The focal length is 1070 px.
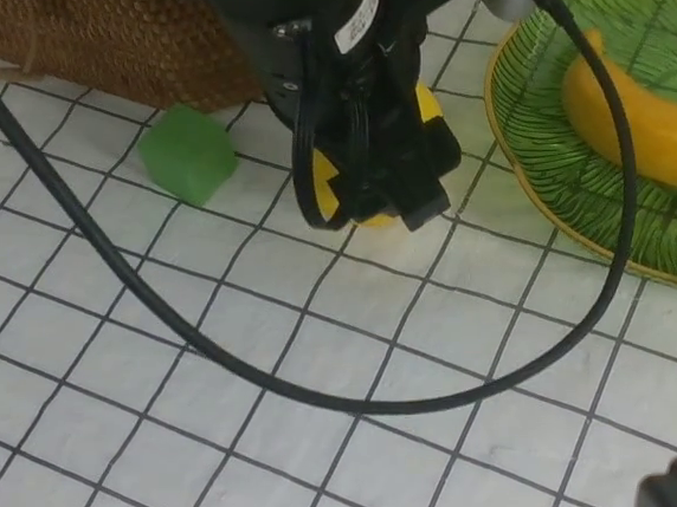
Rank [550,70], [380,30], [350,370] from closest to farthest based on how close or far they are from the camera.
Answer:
1. [380,30]
2. [350,370]
3. [550,70]

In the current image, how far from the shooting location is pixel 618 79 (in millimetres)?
539

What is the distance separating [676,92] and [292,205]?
0.216 meters

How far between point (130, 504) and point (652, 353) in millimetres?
251

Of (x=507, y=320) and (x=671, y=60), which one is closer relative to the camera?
(x=507, y=320)

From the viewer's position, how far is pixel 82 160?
2.039 feet

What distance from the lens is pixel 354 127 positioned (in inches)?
16.07

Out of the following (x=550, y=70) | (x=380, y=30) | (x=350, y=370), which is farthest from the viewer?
(x=550, y=70)

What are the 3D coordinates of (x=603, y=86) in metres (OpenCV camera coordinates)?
(0.120, -0.076, 0.494)

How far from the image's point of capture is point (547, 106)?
0.586 metres

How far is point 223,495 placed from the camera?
1.601 feet

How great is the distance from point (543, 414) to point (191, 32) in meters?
0.266

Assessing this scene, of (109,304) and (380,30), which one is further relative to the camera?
(109,304)

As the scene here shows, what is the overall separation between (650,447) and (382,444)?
118mm

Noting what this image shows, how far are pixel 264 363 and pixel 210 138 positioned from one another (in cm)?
12.7

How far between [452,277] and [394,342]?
0.154 ft

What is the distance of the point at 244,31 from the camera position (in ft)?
1.168

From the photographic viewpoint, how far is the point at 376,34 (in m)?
0.392

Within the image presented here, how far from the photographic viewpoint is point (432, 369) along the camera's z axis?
1.677ft

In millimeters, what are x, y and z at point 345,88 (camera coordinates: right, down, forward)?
(2, -60, 395)

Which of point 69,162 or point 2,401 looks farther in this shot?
point 69,162

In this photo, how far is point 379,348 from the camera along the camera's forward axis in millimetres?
521

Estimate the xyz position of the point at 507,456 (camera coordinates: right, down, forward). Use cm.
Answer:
(7.6, 9.1, 48.0)
